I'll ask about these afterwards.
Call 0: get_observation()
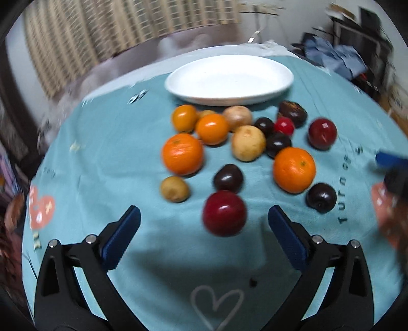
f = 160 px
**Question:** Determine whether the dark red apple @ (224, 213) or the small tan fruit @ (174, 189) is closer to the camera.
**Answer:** the dark red apple

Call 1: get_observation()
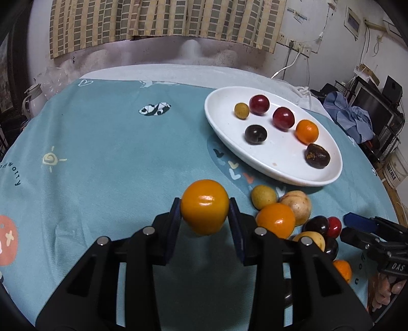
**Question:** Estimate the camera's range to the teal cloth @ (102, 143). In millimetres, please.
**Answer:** 179 mm

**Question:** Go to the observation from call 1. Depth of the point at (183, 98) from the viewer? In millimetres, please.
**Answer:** 280 mm

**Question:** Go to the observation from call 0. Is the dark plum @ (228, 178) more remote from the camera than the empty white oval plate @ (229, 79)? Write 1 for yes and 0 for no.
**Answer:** 0

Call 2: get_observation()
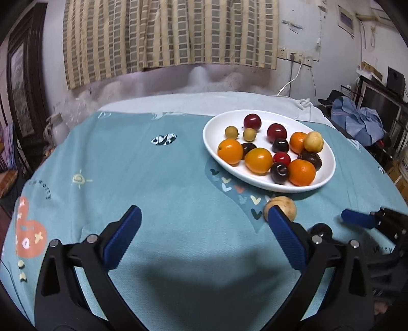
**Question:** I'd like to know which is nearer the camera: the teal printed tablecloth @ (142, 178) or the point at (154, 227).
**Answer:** the point at (154, 227)

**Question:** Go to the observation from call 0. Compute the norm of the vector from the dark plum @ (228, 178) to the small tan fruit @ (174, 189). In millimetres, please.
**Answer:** 51 mm

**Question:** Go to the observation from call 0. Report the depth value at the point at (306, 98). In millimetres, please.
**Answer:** 224 mm

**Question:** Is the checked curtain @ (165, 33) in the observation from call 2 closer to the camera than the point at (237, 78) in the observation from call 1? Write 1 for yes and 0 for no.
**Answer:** 0

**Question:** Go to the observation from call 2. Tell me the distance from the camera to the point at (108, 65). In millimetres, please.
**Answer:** 736 mm

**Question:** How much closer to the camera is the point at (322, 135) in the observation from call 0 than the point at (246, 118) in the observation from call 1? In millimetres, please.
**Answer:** 117 mm

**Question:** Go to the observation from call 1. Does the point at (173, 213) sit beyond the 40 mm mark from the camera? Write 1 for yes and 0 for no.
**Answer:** 1

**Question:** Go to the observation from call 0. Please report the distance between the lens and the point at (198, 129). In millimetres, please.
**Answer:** 184 mm

